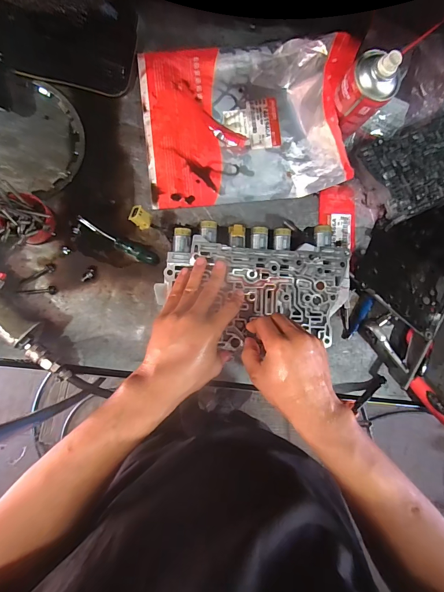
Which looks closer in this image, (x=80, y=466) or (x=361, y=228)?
(x=80, y=466)

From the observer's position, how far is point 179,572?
0.696 ft

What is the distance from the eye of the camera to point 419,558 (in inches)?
11.77

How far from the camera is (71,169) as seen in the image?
0.530 metres

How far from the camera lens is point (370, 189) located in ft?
1.854

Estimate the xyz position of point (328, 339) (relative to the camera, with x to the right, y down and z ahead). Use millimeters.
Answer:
(146, 59, 451)

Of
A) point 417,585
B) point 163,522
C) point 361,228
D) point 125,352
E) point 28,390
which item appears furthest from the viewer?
point 28,390

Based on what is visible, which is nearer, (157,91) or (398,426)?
(157,91)

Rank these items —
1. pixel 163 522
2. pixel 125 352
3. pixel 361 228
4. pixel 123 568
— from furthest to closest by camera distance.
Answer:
pixel 361 228
pixel 125 352
pixel 163 522
pixel 123 568

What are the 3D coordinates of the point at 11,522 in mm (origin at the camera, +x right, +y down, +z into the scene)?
(-184, 198, 287)

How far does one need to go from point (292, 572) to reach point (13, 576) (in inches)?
8.86

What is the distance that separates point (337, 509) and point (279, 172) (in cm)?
48.5

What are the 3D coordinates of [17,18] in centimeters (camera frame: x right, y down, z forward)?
(-30.7, -41.6, 49.3)

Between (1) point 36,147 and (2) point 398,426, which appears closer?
(1) point 36,147

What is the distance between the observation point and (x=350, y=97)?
43.5cm

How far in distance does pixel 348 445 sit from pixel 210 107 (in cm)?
53.7

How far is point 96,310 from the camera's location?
1.686ft

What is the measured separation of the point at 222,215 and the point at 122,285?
0.655ft

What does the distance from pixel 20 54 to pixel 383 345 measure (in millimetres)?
734

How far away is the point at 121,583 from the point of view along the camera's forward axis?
20.9cm

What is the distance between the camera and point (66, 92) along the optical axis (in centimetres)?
53.4

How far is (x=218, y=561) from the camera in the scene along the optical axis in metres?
0.218

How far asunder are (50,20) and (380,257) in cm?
64.1
